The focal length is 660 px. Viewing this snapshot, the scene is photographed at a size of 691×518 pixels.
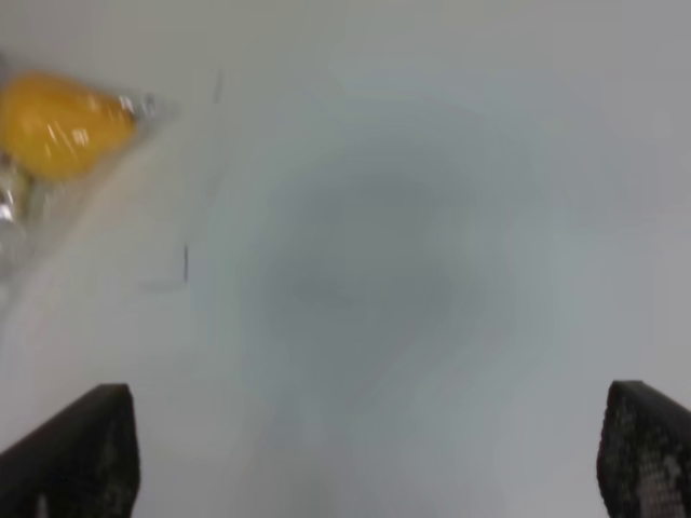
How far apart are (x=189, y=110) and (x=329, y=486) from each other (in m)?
0.314

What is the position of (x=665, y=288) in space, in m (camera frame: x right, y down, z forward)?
(0.210, 0.019, 0.438)

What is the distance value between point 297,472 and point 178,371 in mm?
97

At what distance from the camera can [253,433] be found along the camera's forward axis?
0.385m

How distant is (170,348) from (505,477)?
216 millimetres

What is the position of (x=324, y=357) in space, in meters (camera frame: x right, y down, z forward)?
(-0.015, 0.061, 0.412)

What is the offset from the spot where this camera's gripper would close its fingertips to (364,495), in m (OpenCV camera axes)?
(0.007, 0.101, 0.245)

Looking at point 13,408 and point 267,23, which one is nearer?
point 13,408

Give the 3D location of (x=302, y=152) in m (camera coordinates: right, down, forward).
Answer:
(-0.034, -0.082, 0.503)

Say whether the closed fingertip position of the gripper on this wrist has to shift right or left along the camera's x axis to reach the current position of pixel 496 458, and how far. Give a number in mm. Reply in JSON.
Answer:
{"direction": "right", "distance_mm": 82}

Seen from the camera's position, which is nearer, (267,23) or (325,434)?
(325,434)

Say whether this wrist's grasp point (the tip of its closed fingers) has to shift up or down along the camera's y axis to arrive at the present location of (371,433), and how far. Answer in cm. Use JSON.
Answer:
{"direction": "down", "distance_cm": 7.1}

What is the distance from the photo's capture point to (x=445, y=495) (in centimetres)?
36.5

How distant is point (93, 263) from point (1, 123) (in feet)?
0.409

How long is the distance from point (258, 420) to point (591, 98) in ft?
1.193

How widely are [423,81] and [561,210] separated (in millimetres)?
161

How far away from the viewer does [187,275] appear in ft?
1.460

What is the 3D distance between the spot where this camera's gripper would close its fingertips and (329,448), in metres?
0.272

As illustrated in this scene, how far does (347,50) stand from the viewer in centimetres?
56.4

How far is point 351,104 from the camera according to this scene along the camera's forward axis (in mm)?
530

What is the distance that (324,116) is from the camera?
0.524m

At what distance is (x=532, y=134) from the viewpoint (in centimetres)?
51.2

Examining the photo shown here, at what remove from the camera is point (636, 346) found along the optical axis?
41.5 cm

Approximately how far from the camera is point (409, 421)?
0.389 metres
